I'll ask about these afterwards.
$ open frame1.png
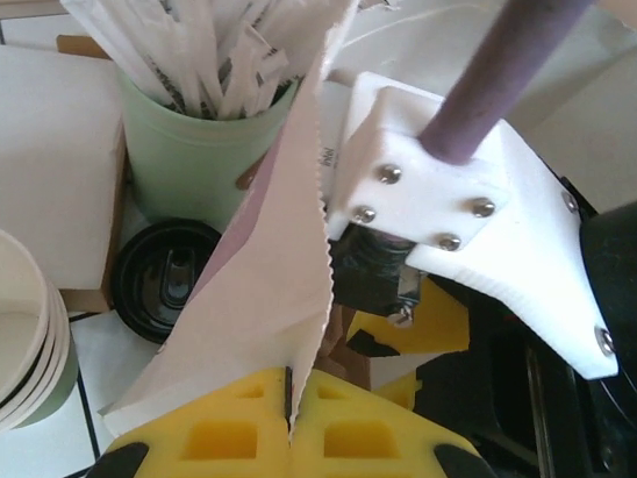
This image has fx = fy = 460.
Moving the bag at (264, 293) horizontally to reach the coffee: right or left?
Left.

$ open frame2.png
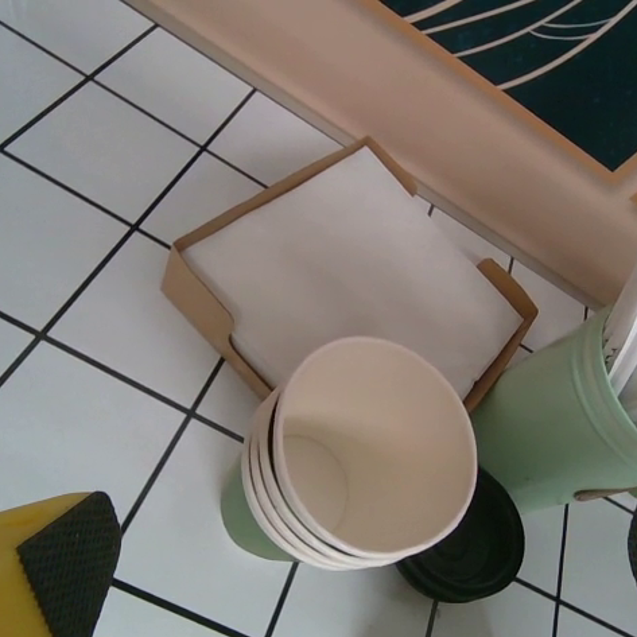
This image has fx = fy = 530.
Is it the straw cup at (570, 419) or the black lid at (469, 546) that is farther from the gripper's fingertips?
The black lid.

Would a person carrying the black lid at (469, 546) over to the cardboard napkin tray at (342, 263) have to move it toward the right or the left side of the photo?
Left.

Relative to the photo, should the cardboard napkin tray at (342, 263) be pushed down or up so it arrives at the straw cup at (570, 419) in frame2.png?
Down.

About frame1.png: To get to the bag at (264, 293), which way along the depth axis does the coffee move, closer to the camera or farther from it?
Closer.

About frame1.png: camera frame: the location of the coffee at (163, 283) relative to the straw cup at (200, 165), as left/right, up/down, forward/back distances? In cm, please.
Left 3.7 centimeters, down 7.9 centimeters, forward 5.2 centimeters.

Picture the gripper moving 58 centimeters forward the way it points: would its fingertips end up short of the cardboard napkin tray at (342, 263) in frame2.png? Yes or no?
No.

